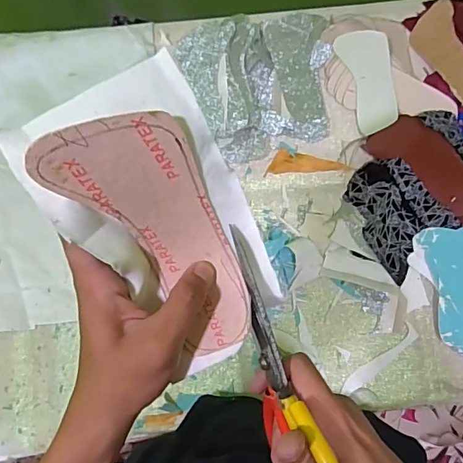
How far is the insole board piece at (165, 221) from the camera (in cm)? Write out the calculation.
Edges: (48, 133), (242, 341)
Physical span ≈ 16.0 cm
Span in pixels = √((242 - 48)² + (341 - 133)²) = 284 px
Focal length ≈ 460 px
Distance = focal length · physical span / span in pixels = 460 · 16.0 / 284 = 25.9 cm
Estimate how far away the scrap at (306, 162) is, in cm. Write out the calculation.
Edges: (266, 170), (347, 166)
Physical span ≈ 11.9 cm
Span in pixels = √((347 - 266)² + (170 - 166)²) = 81 px
Distance = focal length · physical span / span in pixels = 460 · 11.9 / 81 = 67.6 cm
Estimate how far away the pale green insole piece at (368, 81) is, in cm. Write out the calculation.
Edges: (353, 31), (383, 129)
Physical span ≈ 14.9 cm
Span in pixels = √((383 - 353)² + (129 - 31)²) = 102 px
Distance = focal length · physical span / span in pixels = 460 · 14.9 / 102 = 67.2 cm
